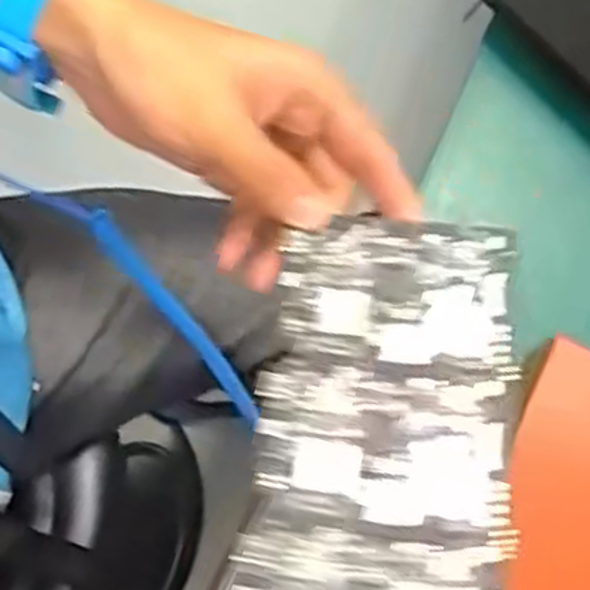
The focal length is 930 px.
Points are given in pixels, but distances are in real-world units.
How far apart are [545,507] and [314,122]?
0.172m

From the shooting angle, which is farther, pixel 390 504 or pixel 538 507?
pixel 538 507

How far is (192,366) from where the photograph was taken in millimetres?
608

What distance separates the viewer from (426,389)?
32.6 cm

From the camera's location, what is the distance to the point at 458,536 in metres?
0.306

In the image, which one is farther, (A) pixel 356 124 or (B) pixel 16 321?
(B) pixel 16 321

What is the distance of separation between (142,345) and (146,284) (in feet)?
0.153

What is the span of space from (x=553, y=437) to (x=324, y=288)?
109mm

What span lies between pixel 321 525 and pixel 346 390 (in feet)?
0.154

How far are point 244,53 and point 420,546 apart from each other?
0.617ft

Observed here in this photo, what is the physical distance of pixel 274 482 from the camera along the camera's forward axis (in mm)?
315

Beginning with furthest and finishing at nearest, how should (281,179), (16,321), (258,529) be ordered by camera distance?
(16,321)
(281,179)
(258,529)

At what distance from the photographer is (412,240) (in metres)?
0.345

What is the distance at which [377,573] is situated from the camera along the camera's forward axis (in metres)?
0.302

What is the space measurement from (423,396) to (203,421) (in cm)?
87.7

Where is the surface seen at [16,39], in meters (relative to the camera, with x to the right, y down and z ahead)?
(-0.111, -0.102, 0.368)

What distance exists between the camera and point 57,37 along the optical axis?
36.3cm

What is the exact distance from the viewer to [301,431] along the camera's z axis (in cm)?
32.1

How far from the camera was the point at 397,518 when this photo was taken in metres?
0.309

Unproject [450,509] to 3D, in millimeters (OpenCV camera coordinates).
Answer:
(51, 71, 310)

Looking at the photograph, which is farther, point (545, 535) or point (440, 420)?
point (545, 535)

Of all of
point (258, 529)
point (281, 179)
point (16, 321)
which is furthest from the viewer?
point (16, 321)

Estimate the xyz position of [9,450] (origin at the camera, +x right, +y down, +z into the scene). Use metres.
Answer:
(-0.153, 0.083, 0.496)
